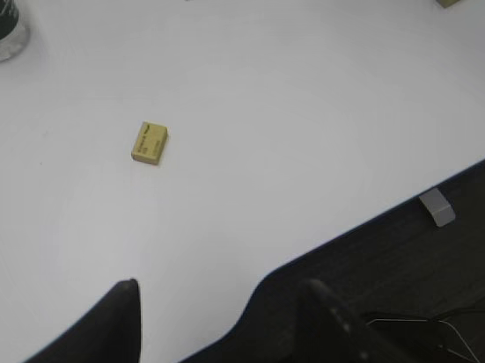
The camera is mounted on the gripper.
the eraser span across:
0.9 inches
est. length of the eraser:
1.4 inches
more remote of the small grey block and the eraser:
the small grey block
